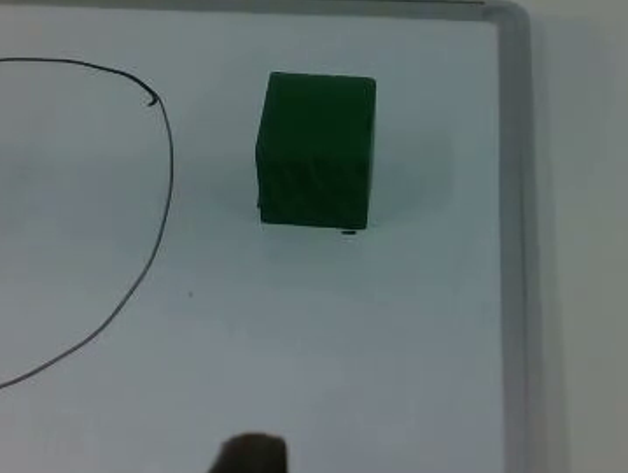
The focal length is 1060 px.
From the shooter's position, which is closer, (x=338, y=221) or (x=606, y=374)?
(x=606, y=374)

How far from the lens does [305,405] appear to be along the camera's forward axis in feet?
1.400

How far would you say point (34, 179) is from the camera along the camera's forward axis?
514 mm

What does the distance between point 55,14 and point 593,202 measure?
1.019ft

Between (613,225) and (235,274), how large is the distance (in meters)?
0.173

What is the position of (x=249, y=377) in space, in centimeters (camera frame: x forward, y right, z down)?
(43.6, -2.6, 5.8)

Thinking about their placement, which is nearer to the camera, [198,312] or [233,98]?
[198,312]

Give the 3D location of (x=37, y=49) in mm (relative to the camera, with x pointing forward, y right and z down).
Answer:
(576, -148, -100)

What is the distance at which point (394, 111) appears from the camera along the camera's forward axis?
534 mm

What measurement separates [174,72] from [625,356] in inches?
10.70

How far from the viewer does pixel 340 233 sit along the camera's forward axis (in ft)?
1.586

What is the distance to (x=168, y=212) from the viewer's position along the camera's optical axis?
19.54 inches

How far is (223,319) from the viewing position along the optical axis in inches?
17.94

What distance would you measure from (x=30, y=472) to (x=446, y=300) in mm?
182

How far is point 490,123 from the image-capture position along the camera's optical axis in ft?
1.724

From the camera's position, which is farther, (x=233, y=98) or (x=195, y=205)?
(x=233, y=98)

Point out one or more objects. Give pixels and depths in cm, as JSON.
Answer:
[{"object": "green cube", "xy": [315, 148], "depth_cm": 45.0}]

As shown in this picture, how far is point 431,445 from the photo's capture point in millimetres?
413
